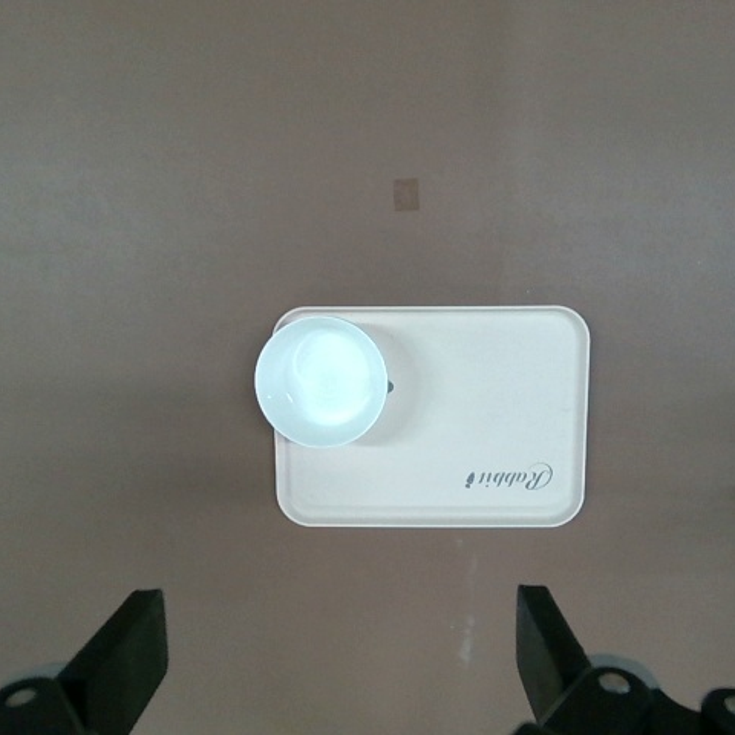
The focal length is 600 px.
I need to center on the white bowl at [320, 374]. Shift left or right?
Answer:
left
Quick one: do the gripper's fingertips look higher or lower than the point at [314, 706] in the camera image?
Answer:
higher
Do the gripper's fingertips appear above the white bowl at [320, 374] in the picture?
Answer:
no
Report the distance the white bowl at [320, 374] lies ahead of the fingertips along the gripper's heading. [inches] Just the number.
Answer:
16.1
